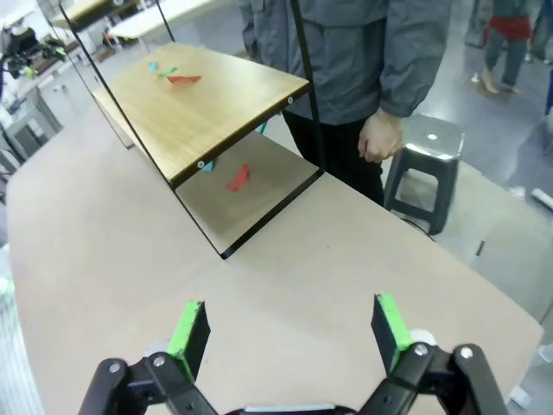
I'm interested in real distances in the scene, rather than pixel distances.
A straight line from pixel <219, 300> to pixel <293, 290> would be 10 cm long.
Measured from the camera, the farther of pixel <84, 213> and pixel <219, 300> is pixel <84, 213>.
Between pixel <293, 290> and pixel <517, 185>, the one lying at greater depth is pixel <517, 185>.
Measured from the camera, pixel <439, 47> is 43 cm away.
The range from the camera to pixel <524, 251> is 109 cm.
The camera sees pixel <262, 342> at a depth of 34 cm.
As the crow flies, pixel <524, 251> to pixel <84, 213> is 161 cm.
